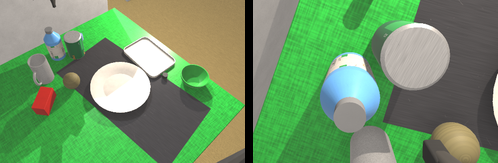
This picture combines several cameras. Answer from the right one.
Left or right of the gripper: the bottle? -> right
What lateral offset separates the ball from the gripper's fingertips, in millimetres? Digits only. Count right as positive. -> 162
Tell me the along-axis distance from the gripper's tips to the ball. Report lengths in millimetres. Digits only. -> 185
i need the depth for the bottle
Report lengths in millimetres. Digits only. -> 217
